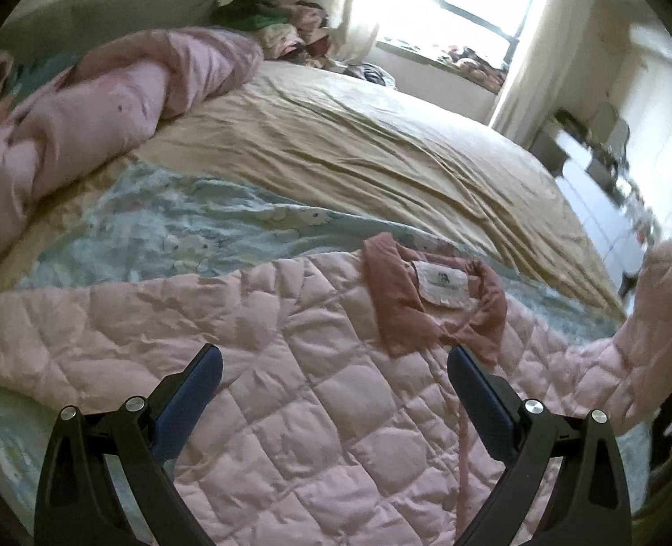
Question: How far into the scene is the bed at pixel (378, 135), counting from the camera? In metres, please. Tell me briefly.
Answer: Around 0.712 m.

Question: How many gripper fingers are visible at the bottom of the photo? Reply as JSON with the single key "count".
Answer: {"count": 2}

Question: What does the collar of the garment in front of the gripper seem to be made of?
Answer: Soft fabric, possibly corduroy

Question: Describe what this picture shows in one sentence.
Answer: A pale pink quilted jacket is spread out on a bed in a bright, cluttered bedroom, with two dark gripper fingers reaching in from the bottom of the view.

Question: What is the distance between the camera and the pink quilted jacket at pixel (289, 368)? In metres, please. Tell me briefly.
Answer: It's about 0.259 m away.

